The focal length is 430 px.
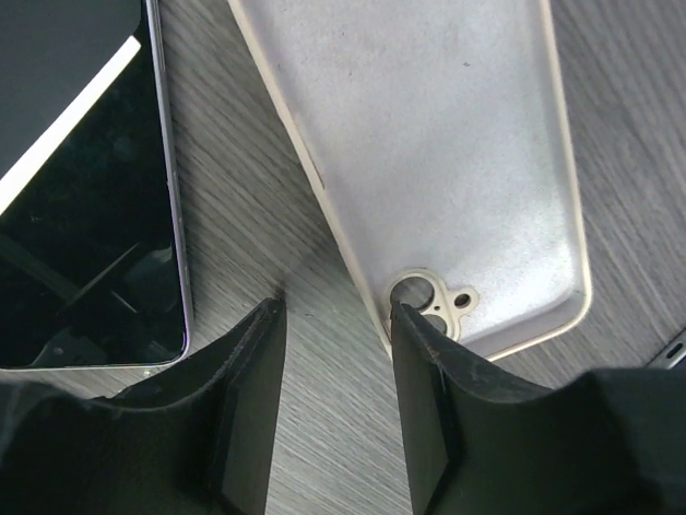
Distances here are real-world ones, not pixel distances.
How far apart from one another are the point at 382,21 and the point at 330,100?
2.5cm

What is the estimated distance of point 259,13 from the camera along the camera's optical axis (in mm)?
116

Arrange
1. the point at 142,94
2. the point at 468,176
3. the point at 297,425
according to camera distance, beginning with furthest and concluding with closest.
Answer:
the point at 297,425 > the point at 468,176 > the point at 142,94

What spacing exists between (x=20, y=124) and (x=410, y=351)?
12.4 centimetres

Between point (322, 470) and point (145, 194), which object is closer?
point (145, 194)

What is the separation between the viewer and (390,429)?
0.18m

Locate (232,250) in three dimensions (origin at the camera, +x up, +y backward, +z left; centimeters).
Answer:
(0.2, -14.5, 3.7)

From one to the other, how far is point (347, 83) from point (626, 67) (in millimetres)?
87

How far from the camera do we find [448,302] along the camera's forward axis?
0.515 ft

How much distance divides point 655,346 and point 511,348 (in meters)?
0.07

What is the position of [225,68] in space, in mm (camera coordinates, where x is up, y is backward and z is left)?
(53, -121, 33)

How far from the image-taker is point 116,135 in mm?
119

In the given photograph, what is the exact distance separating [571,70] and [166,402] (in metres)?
0.14

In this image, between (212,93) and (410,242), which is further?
(410,242)

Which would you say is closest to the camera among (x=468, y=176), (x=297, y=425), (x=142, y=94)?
(x=142, y=94)

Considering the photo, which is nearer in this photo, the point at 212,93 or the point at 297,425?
the point at 212,93

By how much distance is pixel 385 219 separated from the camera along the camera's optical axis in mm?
142

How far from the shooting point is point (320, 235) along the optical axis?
0.14 metres

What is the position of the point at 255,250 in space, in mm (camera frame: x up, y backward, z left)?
(2, -145, 30)

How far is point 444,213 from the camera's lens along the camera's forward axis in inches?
5.64

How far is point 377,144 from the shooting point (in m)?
0.13

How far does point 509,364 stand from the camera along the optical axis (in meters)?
0.09

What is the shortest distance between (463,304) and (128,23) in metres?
0.14
